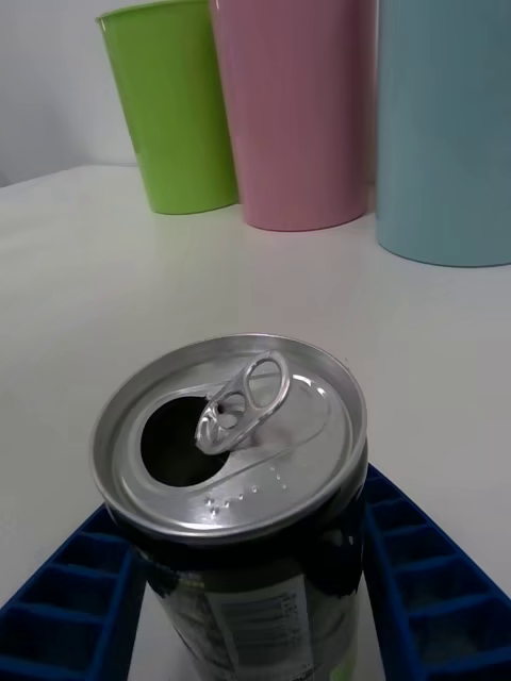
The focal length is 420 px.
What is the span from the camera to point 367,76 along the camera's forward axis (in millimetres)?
384

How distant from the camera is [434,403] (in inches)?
8.56

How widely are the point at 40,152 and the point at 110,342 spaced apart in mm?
1042

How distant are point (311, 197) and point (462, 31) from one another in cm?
19.2

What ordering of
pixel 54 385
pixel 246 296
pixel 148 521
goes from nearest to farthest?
pixel 148 521 → pixel 54 385 → pixel 246 296

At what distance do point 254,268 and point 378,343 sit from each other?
0.523 ft

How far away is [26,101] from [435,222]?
43.65 inches

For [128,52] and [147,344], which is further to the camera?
[128,52]

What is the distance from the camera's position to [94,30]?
0.76 meters

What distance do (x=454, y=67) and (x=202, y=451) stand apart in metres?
0.31

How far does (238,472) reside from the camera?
0.07 m

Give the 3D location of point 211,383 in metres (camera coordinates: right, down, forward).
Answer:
(-0.009, 0.009, 0.091)

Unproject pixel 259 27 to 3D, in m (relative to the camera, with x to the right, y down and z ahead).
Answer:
(0.007, -0.271, 0.353)

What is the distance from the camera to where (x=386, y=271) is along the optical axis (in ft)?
1.15

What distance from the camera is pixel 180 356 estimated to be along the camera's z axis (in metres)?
0.10

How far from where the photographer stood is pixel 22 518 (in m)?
0.19

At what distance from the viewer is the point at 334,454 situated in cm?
7.3

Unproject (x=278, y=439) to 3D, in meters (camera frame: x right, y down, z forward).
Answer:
(0.005, 0.018, 0.077)

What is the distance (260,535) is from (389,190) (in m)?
0.35

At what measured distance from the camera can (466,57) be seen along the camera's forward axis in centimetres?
26.6

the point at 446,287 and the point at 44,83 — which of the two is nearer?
the point at 446,287

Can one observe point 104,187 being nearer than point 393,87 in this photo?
No

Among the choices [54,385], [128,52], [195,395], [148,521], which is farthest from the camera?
[128,52]
